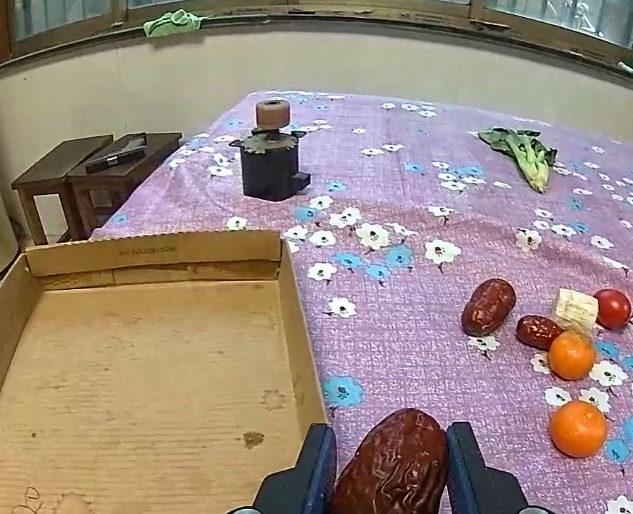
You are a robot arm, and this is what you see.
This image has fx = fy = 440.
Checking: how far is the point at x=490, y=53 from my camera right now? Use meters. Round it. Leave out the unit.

1.20

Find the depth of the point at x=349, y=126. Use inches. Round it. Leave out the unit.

24

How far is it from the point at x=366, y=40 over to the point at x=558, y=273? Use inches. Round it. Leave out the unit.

46

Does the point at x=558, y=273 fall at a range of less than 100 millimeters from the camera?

no

